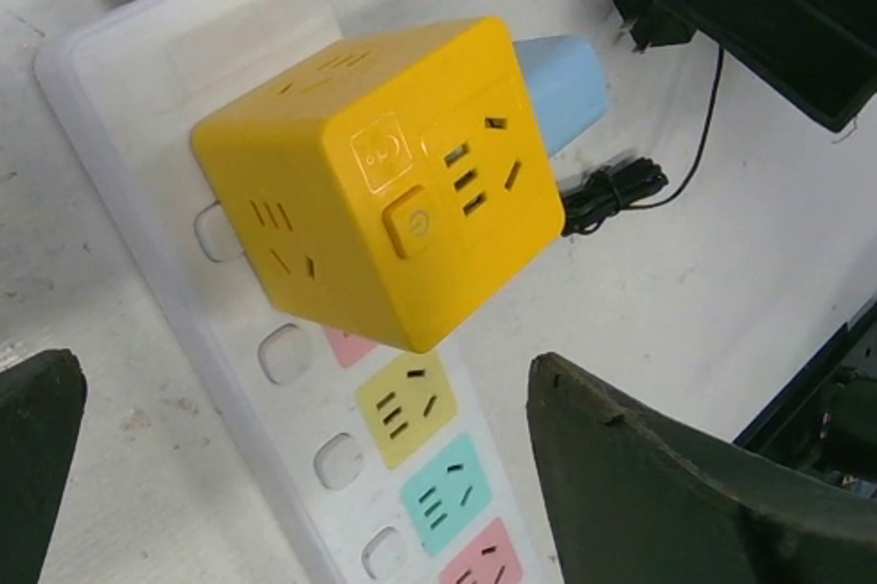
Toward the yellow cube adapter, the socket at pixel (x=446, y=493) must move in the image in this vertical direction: up.
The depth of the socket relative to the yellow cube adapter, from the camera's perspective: farther.
